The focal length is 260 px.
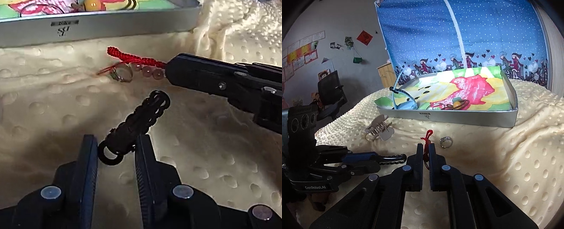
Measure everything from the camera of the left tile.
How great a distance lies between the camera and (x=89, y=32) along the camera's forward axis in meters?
0.219

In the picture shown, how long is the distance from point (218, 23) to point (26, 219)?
1.109 ft

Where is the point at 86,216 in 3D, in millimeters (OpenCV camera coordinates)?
(-17, 35, 82)

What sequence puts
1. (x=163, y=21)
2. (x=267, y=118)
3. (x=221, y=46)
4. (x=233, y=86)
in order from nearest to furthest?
1. (x=267, y=118)
2. (x=233, y=86)
3. (x=163, y=21)
4. (x=221, y=46)

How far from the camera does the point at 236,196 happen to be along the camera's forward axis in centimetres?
15.2

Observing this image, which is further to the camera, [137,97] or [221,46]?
[221,46]

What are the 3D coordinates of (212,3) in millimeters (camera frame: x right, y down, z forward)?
(112, -165, 364)

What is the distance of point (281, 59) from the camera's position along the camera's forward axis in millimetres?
307

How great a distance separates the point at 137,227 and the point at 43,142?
6.8cm

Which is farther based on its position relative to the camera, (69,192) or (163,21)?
(163,21)

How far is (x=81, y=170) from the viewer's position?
0.311 ft

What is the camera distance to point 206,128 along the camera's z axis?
0.194 metres

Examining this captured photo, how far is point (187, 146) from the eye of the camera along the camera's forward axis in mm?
173

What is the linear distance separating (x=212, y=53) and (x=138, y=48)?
8.9 centimetres

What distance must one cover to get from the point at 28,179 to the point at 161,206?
7.2 centimetres

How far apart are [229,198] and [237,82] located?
2.75 inches

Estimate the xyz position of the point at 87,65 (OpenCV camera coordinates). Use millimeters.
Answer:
(-44, -40, 210)

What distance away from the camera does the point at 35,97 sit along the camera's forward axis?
0.159 m

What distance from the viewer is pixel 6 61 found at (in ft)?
0.576

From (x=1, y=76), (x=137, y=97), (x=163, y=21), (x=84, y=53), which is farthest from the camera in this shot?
(x=163, y=21)

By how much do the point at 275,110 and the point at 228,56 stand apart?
0.604ft

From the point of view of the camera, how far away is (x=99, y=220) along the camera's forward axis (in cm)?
11.6
